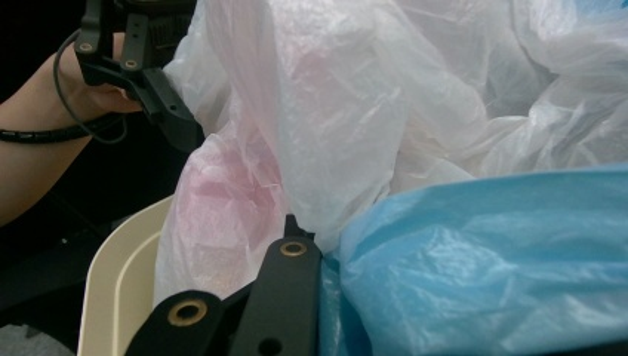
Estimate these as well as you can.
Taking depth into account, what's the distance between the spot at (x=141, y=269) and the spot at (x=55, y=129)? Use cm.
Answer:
Approx. 15.9 centimeters
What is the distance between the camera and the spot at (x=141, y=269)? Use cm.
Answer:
Approx. 21.7 centimeters
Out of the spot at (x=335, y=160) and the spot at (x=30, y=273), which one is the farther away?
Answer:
The spot at (x=30, y=273)
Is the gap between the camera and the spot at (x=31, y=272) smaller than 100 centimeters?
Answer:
Yes
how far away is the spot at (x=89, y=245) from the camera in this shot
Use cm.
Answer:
Approx. 44.8 centimeters
